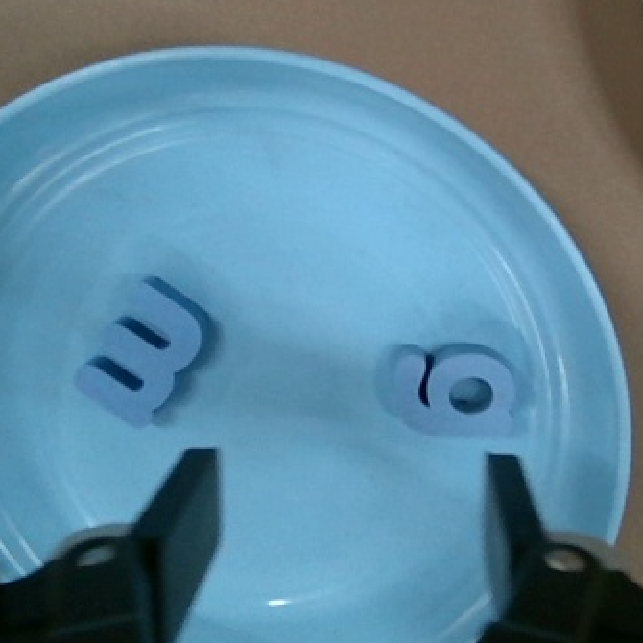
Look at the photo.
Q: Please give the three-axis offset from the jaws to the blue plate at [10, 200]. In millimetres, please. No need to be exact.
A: left: 89, up: 67, forward: 31
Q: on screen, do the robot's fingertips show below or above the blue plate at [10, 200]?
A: below
